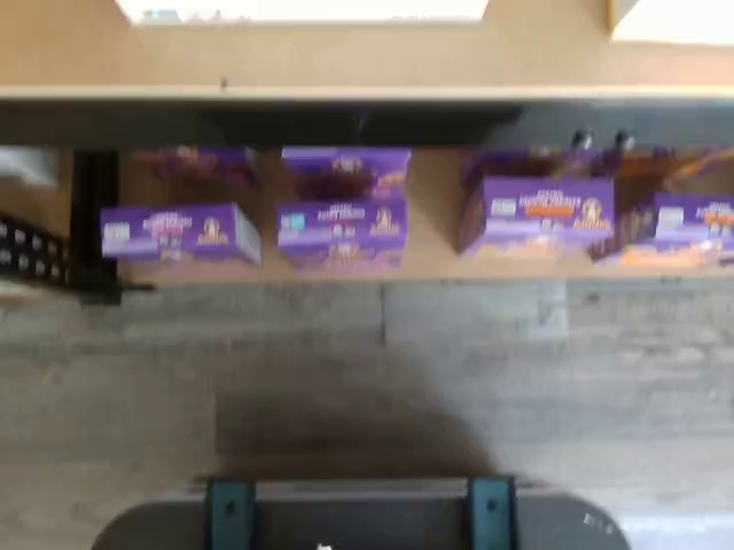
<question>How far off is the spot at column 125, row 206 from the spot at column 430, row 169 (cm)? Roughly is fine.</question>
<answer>42</answer>
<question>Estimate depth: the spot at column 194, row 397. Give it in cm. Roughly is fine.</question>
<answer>99</answer>
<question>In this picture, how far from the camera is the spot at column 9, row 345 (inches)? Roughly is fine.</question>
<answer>39</answer>
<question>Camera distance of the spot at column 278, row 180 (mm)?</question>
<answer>944</answer>
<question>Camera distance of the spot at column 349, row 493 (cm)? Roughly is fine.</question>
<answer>66</answer>
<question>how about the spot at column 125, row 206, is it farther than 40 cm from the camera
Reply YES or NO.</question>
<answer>YES</answer>
